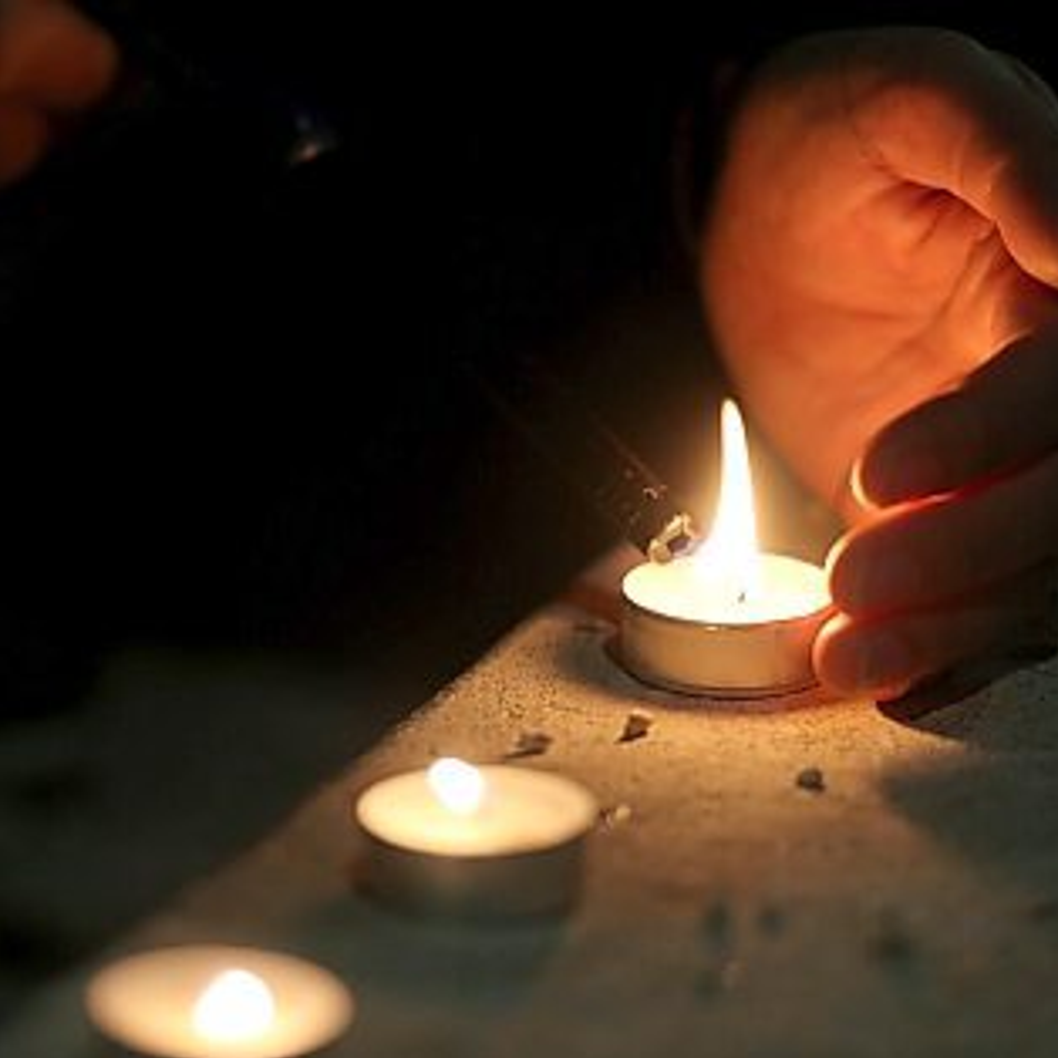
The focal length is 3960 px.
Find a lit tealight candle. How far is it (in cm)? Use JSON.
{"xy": [726, 601], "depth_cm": 71.4}
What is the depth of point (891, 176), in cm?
75.1
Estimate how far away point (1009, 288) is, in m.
0.723
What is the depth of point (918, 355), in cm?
76.9
